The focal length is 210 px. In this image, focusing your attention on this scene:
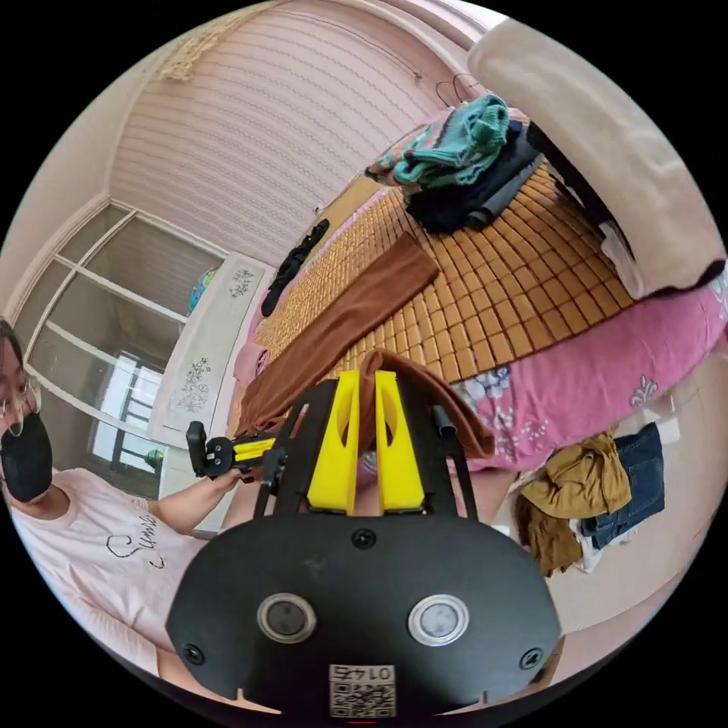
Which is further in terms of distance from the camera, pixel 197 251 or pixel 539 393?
pixel 197 251

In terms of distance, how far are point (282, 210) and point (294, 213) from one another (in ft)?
0.366

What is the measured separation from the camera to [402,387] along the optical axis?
103 millimetres

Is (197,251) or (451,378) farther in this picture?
(197,251)

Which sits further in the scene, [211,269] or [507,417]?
[211,269]

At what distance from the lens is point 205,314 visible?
1312mm

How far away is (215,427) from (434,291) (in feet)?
4.672

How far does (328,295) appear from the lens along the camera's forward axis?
2.064 feet

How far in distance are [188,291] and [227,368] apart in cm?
111.1

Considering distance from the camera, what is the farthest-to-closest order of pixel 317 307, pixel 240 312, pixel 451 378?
pixel 240 312 → pixel 317 307 → pixel 451 378

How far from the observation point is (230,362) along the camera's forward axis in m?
1.340

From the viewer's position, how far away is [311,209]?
4.773ft

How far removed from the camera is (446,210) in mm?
290

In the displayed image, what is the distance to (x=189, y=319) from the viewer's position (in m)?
1.219

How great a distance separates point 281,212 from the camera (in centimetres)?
144.4

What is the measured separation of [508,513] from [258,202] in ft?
7.929

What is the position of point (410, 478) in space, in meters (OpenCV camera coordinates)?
(0.015, 0.036, 0.064)

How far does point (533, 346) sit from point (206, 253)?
2617 mm

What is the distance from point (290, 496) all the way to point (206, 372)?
5.094ft

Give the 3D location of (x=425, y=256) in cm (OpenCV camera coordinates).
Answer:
(10.7, -20.4, 34.0)

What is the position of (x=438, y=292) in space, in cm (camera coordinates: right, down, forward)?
(11.3, -12.0, 30.1)

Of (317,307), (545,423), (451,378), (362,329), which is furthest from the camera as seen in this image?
(317,307)

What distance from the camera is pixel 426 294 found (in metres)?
0.318
